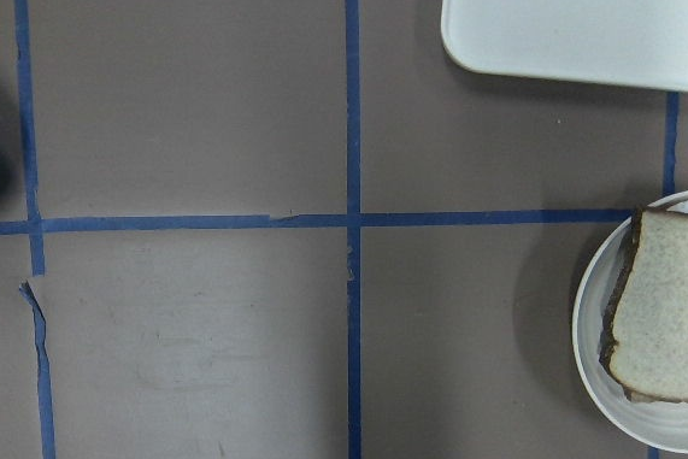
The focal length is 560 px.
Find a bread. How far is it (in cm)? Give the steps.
Location: (647, 349)
Edges: (647, 209), (647, 400)
Span in pixels = 400 - 209 = 191 px
True span ~ 14.6 cm
Depth = focal length * true span / span in pixels = 560 * 14.6 / 191 = 42.8 cm
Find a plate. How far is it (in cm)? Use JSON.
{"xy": [660, 424], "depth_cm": 43.8}
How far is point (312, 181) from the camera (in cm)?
42.4
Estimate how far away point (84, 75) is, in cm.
41.4
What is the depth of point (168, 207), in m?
0.425
